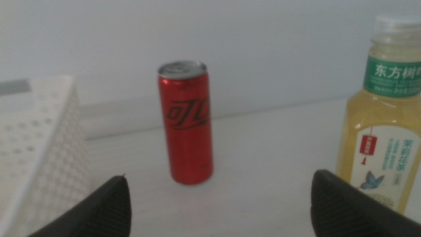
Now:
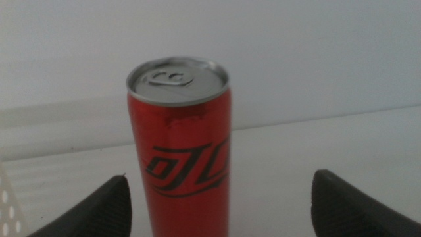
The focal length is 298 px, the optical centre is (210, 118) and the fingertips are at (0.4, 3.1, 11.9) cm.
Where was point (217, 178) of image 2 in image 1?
[203, 120]
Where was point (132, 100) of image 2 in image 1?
[160, 78]
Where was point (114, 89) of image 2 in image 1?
[146, 92]
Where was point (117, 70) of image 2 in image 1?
[148, 79]
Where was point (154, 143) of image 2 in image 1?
[171, 99]
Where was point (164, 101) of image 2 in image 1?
[176, 77]
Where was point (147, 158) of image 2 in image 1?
[167, 110]
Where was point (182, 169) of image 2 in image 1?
[185, 113]
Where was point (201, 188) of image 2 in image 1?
[195, 124]
